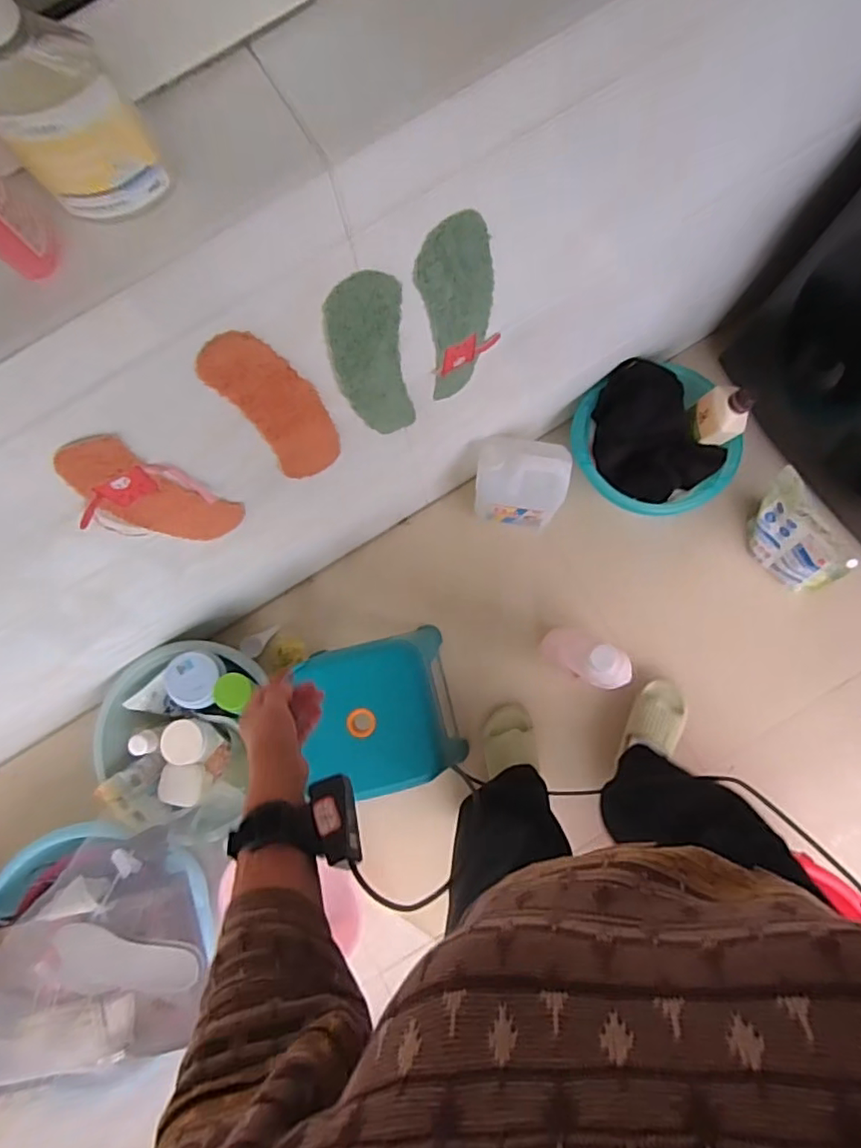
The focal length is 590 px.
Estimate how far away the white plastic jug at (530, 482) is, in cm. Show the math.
Edge pixels: (475, 482), (570, 482)
Physical span ≈ 19.2 cm
Span in the image = 570 - 475 = 95 px
Depth = focal length * physical span / span in the image = 590 * 19.2 / 95 = 119.2 cm
